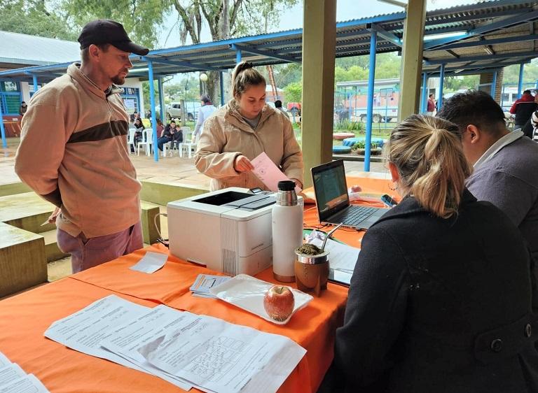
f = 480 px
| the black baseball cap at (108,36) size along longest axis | 24 centimeters |
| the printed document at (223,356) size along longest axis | 33 centimeters |
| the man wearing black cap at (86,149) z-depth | 162 centimeters |
